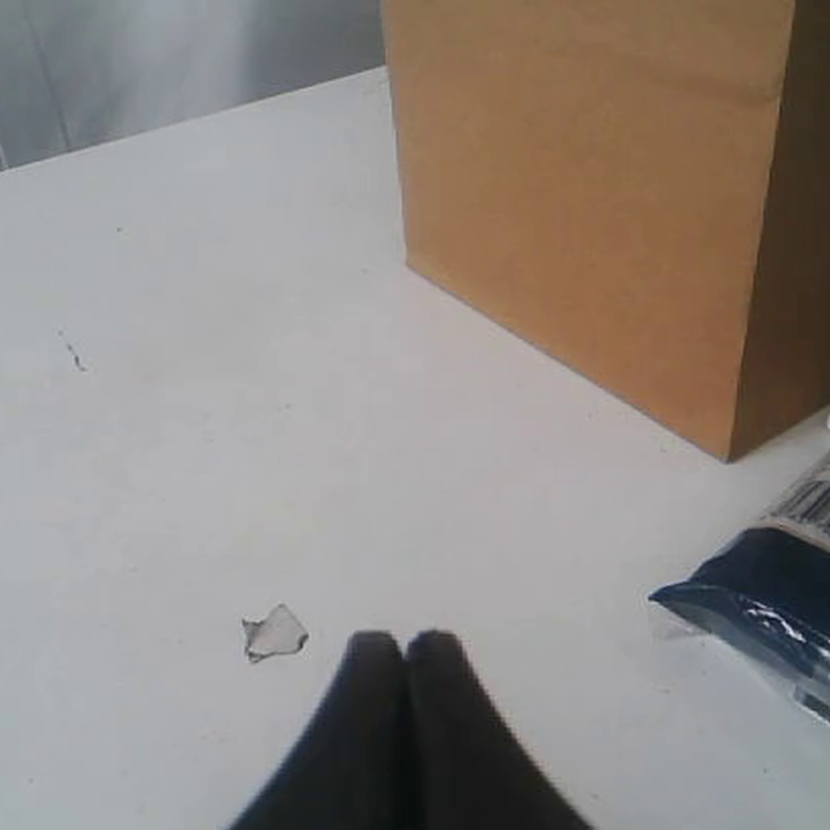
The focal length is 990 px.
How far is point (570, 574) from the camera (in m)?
0.33
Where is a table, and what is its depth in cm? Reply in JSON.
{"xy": [51, 505], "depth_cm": 38.7}
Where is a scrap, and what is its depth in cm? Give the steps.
Pixel: (275, 635)
Opposite edges: (244, 647), (301, 624)
Span in pixels = √((301 - 244)² + (647 - 624)²) = 61 px
Actual span ≈ 1.9 cm
Distance = focal length × actual span / span in pixels = 990 × 1.9 / 61 = 30.8 cm
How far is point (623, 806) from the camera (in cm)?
26.0
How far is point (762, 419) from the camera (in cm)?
35.5
